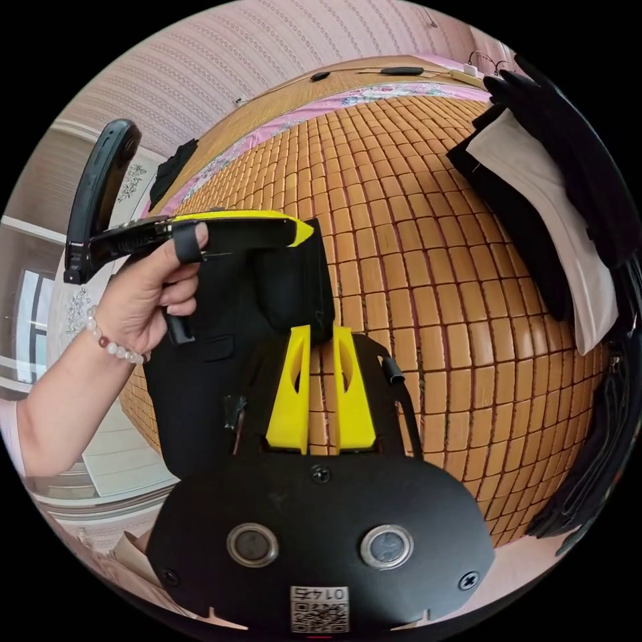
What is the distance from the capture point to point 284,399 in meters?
0.071

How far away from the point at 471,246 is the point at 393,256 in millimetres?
70

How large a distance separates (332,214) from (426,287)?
0.121 metres

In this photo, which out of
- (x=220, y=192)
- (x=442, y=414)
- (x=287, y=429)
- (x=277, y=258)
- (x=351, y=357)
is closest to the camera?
(x=287, y=429)

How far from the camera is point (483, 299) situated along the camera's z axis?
0.368 feet

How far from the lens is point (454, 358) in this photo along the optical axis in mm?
116

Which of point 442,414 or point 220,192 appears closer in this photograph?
point 442,414

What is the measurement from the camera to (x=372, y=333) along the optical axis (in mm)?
144

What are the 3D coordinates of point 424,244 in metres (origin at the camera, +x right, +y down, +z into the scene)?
(0.087, -0.071, 0.136)

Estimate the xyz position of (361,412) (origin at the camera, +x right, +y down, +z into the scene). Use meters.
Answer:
(0.015, 0.032, 0.066)

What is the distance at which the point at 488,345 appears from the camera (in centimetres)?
10.7

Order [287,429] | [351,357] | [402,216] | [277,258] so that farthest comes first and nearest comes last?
1. [277,258]
2. [402,216]
3. [351,357]
4. [287,429]

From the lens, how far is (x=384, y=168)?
15.8 cm

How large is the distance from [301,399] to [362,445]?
0.095 ft

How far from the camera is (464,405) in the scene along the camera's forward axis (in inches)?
4.26

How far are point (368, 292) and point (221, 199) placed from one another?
13.14 inches

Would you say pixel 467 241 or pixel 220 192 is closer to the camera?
pixel 467 241

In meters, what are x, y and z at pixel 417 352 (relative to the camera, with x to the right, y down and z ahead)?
(0.071, 0.018, 0.129)

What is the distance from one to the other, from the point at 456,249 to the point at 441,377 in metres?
0.104

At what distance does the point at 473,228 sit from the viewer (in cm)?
11.9

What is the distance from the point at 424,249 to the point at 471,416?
0.138m

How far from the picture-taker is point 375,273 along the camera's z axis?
15.1 cm

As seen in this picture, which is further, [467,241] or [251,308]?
[251,308]
